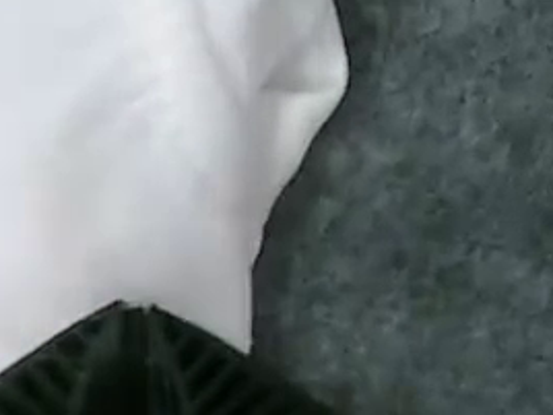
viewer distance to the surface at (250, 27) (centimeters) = 11.9
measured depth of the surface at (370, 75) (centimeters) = 12.7
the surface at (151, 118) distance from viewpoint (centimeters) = 12.0
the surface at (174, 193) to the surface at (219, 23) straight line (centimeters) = 2.2
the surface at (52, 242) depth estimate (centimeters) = 12.3
